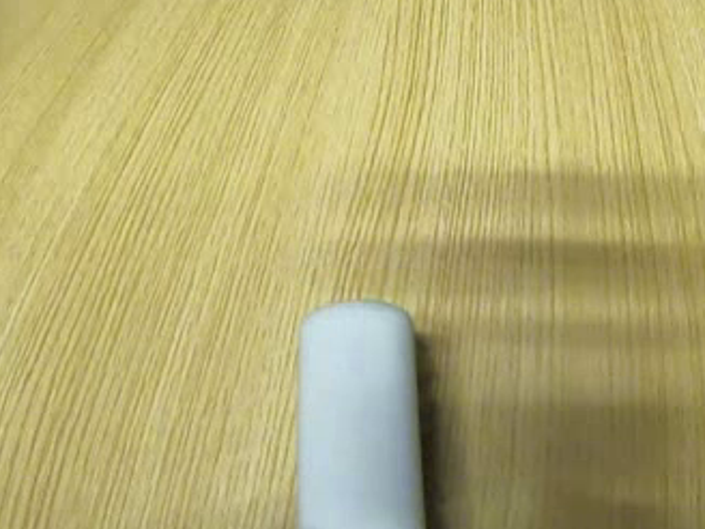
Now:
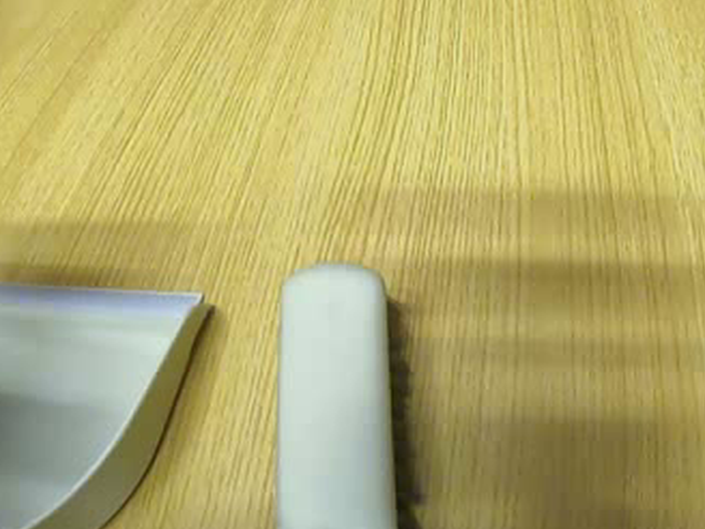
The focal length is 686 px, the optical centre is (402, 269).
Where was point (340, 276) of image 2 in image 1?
[362, 319]
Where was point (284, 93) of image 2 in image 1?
[297, 101]
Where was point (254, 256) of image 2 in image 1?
[267, 281]
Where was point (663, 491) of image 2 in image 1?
out of view
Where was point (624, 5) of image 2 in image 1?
[653, 5]
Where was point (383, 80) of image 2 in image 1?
[402, 87]
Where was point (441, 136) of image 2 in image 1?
[466, 148]
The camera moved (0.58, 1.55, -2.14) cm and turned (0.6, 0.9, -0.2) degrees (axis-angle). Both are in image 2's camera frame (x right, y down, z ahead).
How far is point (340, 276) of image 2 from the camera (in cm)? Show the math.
Match in image 1: (362, 319)
Lens distortion: small
Without the rotation = (362, 319) rotated by (-0.6, -0.9, 0.2) degrees = (351, 326)
Parallax in y = 326 - 276 = 50 px
Pixels from centre = 326 - 269 = 57 px
Depth = (focal length × move down - pixels from centre × move ahead) / parallax = (686 × 1.55 - 57 × (-2.14)) / 50 = (1063.3 - (-121.98)) / 50 = 1185.28 / 50 = 23.7 cm
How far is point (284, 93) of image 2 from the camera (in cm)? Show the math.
Match in image 1: (297, 101)
Lens distortion: too large to triangulate
Estimated depth ≈ 37.6 cm
